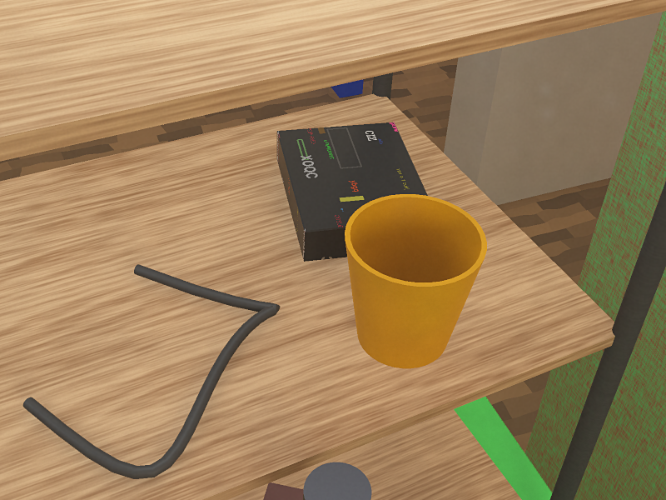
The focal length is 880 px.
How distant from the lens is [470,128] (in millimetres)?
2152

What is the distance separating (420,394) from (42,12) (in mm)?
290

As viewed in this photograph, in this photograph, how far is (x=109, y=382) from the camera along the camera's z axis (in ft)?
1.643

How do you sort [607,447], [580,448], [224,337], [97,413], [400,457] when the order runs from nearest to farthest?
[97,413] < [224,337] < [580,448] < [400,457] < [607,447]

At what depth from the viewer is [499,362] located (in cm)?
52.6

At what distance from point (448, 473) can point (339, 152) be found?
0.967ft

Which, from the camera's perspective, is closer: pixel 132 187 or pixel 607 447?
pixel 132 187

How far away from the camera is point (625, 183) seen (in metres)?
1.108

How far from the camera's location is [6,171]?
229.2 centimetres

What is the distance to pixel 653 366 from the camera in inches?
44.82

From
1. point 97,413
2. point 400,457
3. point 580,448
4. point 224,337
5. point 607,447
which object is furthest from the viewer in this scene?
point 607,447

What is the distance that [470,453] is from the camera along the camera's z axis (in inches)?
29.87

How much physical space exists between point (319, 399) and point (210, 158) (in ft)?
0.803

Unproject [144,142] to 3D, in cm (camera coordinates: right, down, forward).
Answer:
(-51.8, -29.6, 241.8)

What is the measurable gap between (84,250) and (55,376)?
109 mm

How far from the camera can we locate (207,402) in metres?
0.489

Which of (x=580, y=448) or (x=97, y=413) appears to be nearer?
(x=97, y=413)

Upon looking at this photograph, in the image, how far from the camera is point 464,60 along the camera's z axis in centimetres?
210.8

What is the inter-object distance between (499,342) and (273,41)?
27.9 cm

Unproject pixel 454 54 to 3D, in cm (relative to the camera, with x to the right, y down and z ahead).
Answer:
(4.7, -7.5, 34.0)

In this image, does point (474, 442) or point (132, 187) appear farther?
point (474, 442)

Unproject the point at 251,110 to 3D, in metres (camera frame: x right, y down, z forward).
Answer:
(-0.236, -0.406, 2.563)
